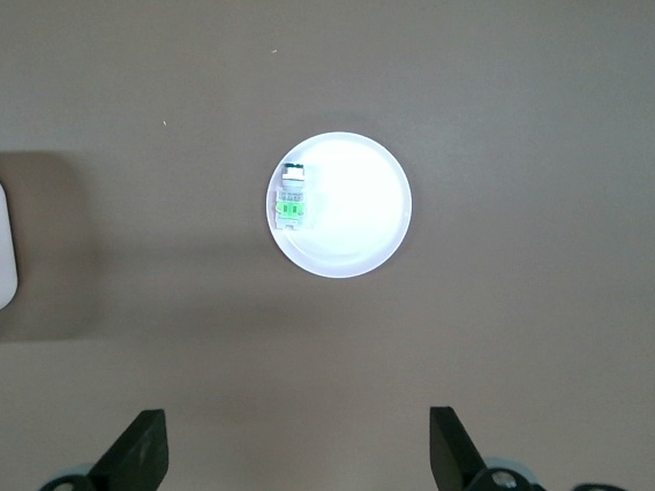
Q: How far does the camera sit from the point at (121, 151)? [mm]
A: 582 mm
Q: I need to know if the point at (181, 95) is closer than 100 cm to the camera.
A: yes
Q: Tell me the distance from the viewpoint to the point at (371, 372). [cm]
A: 61.3 cm
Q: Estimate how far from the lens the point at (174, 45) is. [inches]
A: 22.2 in
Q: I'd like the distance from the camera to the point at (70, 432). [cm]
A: 63.3 cm
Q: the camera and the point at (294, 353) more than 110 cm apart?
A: no
